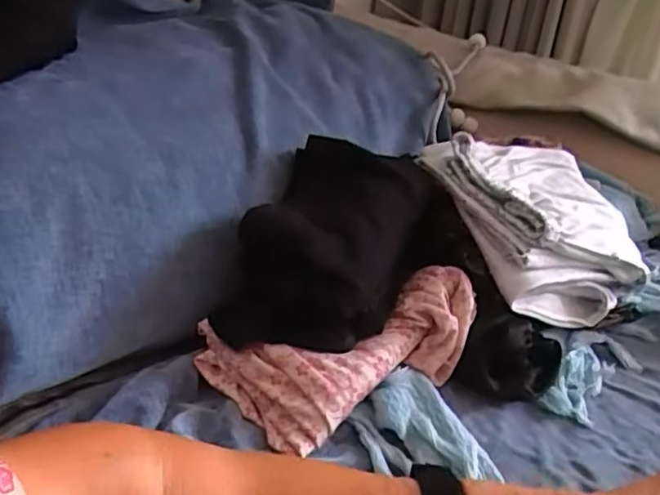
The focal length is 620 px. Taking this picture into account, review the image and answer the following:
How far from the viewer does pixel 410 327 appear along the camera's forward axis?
539mm

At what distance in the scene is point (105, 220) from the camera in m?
0.499

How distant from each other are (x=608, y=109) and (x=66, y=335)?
0.795 m

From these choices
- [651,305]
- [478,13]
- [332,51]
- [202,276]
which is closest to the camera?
[202,276]

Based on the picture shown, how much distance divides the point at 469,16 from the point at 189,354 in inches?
50.35

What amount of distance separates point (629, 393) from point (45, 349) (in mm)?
497

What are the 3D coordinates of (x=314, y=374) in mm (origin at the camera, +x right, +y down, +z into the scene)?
(-12, 99, 485)

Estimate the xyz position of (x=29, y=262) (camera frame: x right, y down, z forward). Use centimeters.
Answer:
(-21.8, 1.1, 45.3)

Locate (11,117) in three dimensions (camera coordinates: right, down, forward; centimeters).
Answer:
(-25.6, -10.5, 50.1)

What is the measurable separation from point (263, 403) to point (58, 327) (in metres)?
0.163

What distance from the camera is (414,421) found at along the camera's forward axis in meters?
0.498

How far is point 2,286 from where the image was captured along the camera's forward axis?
1.422ft

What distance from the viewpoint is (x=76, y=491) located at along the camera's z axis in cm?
24.0

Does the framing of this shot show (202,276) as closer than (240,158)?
Yes

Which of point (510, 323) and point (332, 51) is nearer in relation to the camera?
point (510, 323)

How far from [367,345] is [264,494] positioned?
242mm

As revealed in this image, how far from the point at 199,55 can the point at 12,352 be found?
38.2 centimetres

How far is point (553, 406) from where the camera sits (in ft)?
1.764

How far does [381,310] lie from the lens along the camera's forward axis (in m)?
0.539

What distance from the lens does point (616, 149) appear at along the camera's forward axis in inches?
34.26

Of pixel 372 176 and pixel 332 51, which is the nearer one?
pixel 372 176

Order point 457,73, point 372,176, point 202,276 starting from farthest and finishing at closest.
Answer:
point 457,73 > point 372,176 > point 202,276

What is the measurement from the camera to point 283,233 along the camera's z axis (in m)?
0.543
